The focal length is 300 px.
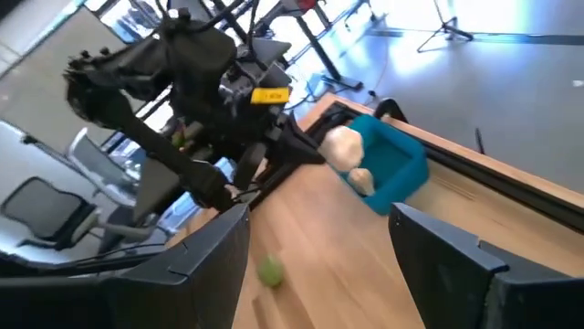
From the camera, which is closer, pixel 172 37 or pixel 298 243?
pixel 172 37

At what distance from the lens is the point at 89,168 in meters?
1.808

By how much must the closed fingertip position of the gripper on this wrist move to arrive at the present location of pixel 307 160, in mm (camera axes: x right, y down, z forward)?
(2, -24, 284)

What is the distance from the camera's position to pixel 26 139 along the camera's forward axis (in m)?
2.626

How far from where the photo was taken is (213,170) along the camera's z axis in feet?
2.161

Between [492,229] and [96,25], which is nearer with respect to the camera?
[492,229]

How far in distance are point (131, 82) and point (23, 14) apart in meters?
3.589

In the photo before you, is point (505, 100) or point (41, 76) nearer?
point (505, 100)

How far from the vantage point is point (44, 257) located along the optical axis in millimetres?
2764

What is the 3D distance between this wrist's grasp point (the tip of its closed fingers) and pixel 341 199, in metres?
0.470

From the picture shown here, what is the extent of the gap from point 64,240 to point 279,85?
3264 millimetres

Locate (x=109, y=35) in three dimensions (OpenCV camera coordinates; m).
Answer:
(-1.635, -1.128, 2.551)

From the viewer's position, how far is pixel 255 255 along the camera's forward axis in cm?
61.5

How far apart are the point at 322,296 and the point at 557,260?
300 millimetres

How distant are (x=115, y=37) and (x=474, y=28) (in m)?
2.921

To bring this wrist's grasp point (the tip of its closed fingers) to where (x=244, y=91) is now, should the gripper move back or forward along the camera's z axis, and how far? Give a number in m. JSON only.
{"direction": "forward", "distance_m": 0.244}

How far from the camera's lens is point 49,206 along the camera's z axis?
2.798m

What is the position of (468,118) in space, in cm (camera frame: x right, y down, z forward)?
(95.0, -25.8, 163.4)

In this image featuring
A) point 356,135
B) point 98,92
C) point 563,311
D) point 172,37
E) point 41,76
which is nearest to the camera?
point 563,311

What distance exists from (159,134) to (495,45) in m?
2.135

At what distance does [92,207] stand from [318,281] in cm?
318.3

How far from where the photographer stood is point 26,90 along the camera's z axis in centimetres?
247.4

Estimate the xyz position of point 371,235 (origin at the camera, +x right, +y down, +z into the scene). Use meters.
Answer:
(0.120, 0.114, 0.479)

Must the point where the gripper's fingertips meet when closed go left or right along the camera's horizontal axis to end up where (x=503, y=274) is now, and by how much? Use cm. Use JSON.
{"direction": "right", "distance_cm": 3.1}

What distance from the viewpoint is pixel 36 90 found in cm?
249.7

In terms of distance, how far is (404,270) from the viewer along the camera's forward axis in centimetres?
9.4

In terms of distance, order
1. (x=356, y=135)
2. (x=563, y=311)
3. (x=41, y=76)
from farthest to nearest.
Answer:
(x=41, y=76) > (x=356, y=135) > (x=563, y=311)
